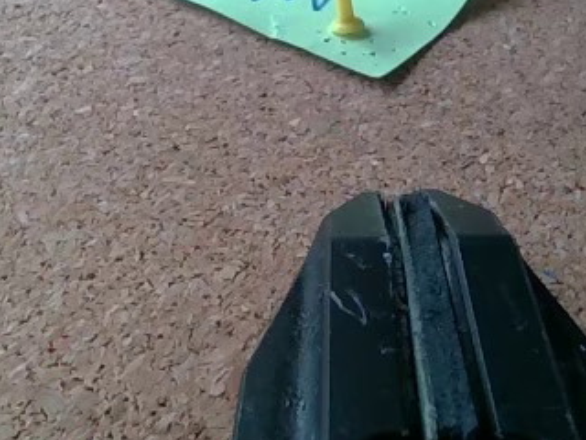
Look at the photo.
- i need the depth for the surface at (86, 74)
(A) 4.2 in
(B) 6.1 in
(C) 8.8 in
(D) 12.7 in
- (B)
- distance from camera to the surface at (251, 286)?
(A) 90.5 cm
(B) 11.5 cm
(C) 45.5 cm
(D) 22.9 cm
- (B)
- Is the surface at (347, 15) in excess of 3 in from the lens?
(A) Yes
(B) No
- (A)
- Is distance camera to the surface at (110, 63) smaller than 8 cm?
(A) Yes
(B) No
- (B)
